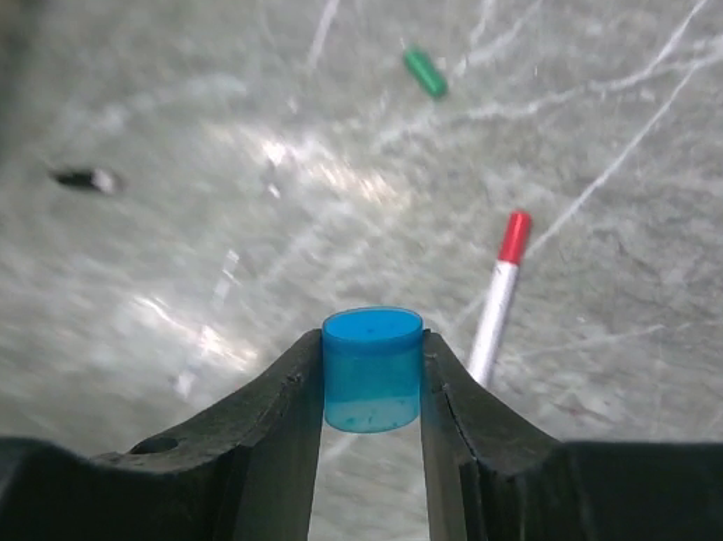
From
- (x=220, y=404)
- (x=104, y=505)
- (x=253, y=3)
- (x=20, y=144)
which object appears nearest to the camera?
(x=104, y=505)

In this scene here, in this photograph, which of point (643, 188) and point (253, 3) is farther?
point (253, 3)

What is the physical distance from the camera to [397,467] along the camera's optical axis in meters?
0.331

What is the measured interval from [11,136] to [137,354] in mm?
174

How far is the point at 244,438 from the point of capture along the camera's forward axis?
7.9 centimetres

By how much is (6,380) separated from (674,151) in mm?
451

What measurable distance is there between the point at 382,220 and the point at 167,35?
0.188m

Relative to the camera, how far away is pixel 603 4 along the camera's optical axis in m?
0.318

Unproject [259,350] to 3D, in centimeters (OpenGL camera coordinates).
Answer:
(-6.4, -5.0, -34.9)

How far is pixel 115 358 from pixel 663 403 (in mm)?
341

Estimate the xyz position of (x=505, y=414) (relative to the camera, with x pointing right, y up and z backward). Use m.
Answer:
(0.024, -0.024, -0.088)

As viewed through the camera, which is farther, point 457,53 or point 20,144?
point 20,144

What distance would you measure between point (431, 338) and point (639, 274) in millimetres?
226

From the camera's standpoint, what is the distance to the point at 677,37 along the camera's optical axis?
310 mm

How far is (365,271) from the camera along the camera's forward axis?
1.110ft

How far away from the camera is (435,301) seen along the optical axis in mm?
330

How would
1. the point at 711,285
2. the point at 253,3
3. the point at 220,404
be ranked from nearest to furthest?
the point at 220,404 → the point at 711,285 → the point at 253,3

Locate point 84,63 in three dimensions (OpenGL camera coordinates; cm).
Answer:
(-18.5, 13.8, -37.7)

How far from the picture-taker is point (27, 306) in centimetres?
38.0

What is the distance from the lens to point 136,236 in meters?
0.366

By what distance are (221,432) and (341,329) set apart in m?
0.060

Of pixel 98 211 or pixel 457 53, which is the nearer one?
pixel 457 53

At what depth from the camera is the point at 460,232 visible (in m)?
0.328
